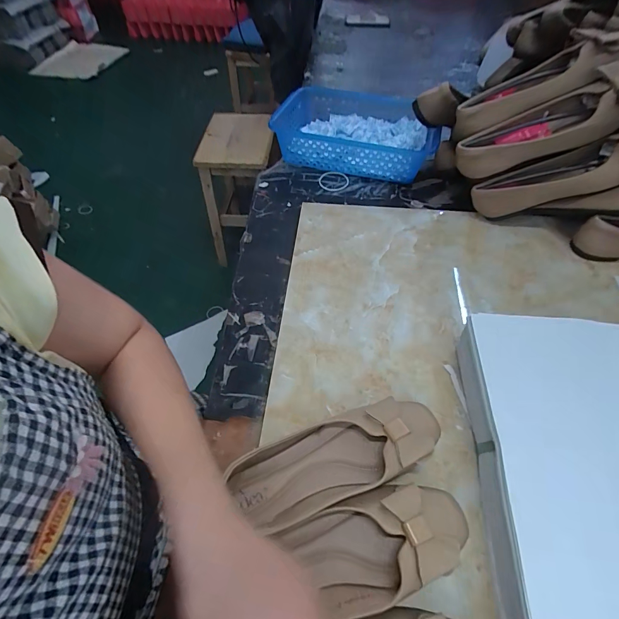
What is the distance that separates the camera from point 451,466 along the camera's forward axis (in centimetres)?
40.0

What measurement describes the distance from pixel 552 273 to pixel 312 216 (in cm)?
41.3

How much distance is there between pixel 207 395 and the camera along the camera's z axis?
46.4 centimetres

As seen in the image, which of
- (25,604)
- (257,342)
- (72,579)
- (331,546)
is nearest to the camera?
(25,604)

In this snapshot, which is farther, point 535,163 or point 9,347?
point 535,163

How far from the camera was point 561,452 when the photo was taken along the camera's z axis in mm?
401

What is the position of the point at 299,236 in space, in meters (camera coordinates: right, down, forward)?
(-0.018, -0.127, 0.614)

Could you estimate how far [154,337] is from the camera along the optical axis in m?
0.363

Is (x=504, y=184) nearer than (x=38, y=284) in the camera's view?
No

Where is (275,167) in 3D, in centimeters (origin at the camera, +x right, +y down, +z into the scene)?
(-7.4, -31.0, 76.8)

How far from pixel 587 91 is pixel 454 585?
70.8 cm

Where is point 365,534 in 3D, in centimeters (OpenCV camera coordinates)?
(5.6, 22.4, 35.0)

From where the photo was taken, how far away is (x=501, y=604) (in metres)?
0.321

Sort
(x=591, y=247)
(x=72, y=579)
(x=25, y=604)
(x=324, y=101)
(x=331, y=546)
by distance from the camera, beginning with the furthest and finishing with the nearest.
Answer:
1. (x=324, y=101)
2. (x=591, y=247)
3. (x=331, y=546)
4. (x=72, y=579)
5. (x=25, y=604)

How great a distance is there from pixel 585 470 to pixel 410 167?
559 millimetres

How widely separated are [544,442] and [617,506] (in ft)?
0.273

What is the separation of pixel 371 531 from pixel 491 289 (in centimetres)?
39.2

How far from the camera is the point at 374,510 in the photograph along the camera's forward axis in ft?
1.117

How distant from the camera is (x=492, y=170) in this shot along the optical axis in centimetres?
59.0

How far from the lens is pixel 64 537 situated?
0.701ft

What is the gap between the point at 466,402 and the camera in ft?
1.443

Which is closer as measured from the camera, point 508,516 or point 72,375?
point 72,375

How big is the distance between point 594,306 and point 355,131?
1.977ft
